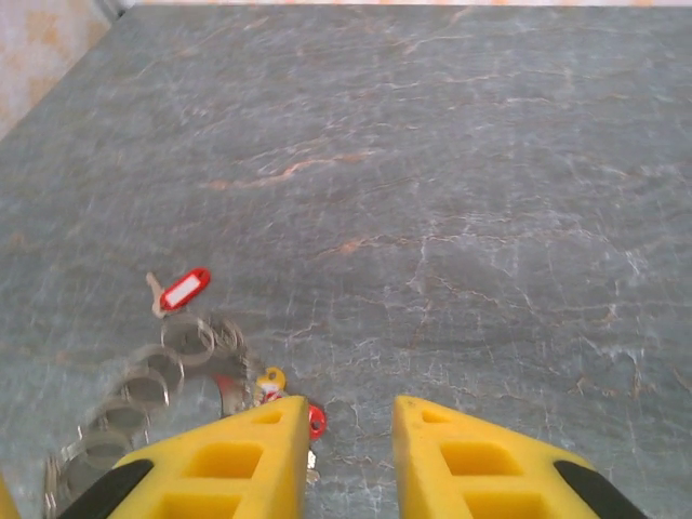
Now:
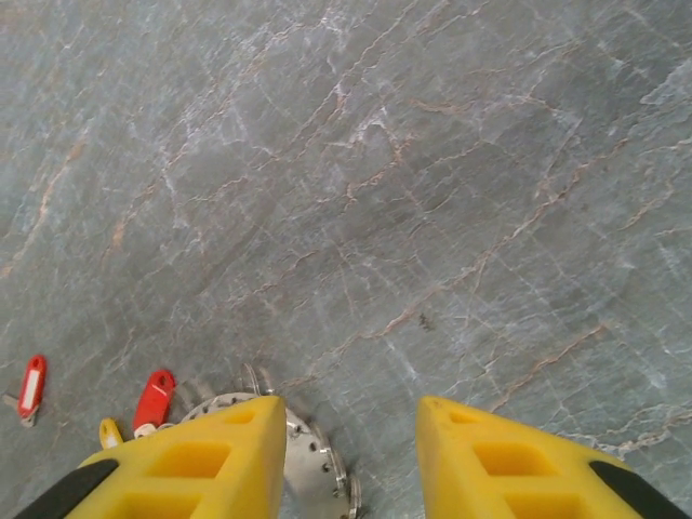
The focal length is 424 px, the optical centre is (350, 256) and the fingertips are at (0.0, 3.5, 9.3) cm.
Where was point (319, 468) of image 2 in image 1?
out of view
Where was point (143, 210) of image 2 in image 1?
[386, 249]
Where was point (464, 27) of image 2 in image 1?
out of view
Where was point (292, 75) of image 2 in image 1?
[580, 267]
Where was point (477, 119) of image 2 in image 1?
out of view
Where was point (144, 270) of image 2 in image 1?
[357, 291]
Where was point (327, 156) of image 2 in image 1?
[576, 343]
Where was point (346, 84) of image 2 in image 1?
[621, 310]
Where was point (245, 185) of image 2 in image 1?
[493, 307]
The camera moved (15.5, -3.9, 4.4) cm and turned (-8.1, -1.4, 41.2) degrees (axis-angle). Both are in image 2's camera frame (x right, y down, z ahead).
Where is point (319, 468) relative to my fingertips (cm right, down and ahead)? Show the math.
Match in image 1: out of view, so can't triangulate
Depth: about 20.8 cm
Right of the camera = (x - centre x) * depth / focal length = (319 - 350) * 20.8 / 424 = -1.5 cm
Down from the camera = (y - centre y) * depth / focal length = (468 - 256) * 20.8 / 424 = 10.4 cm
Offset = (right, down, depth) - fingertips = (-1.5, 10.4, 20.8) - (0.0, 3.5, 9.3) = (-1.5, 6.9, 11.5) cm
Between the fingers? no
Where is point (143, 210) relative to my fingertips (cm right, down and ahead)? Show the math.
Match in image 1: (386, 249)
Lens distortion: small
Corrected for the turn = (386, 249) rotated by (8.1, 1.4, -41.2) degrees = (362, 167)
Parallax in x = 362 - 143 = 219 px
Pixels from centre = 362 - 350 = 12 px
Depth = (focal length * move right - pixels from centre * move ahead) / parallax = (424 * 15.5 - 12 * 4.4) / 219 = (6572 - 52.8) / 219 = 6519.2 / 219 = 29.8 cm
Right of the camera: about -14.7 cm
Down from the camera: about -3.2 cm
Offset = (right, down, depth) - fingertips = (-14.7, -3.2, 29.8) - (0.0, 3.5, 9.3) = (-14.7, -6.7, 20.5) cm
Between the fingers? no
